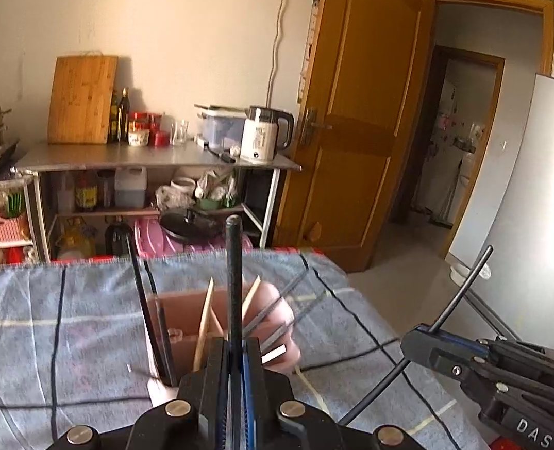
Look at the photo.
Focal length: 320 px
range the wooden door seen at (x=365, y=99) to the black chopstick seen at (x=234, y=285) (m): 1.7
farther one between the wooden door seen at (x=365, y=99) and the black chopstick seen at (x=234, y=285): wooden door
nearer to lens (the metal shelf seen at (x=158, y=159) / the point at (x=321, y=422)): point at (x=321, y=422)
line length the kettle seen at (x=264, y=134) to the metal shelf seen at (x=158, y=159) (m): 0.4
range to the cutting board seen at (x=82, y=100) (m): 1.2
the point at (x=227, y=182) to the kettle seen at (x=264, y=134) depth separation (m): 0.4
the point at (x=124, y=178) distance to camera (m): 1.4
